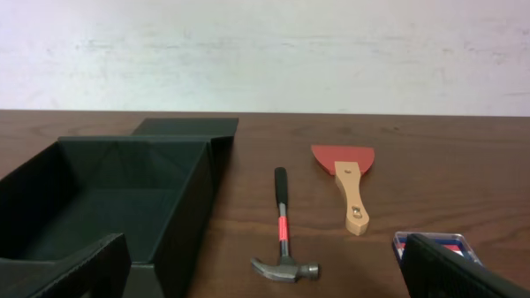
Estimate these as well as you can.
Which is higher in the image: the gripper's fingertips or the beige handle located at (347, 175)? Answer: The beige handle located at (347, 175) is higher in the image.
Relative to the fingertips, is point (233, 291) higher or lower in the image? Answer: Point (233, 291) is lower in the image.
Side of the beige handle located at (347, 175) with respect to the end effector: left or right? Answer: Right, I think.
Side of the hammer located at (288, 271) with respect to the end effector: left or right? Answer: Right, I think.
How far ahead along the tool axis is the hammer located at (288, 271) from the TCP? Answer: 13.0 cm in the pointing direction.
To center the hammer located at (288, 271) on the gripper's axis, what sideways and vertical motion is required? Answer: Go 2.3 cm right and 14.6 cm down.
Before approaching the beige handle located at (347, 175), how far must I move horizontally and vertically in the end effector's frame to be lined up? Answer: Shift 11.1 cm right and 11.6 cm down.
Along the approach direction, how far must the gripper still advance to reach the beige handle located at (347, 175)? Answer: Roughly 26.6 cm.
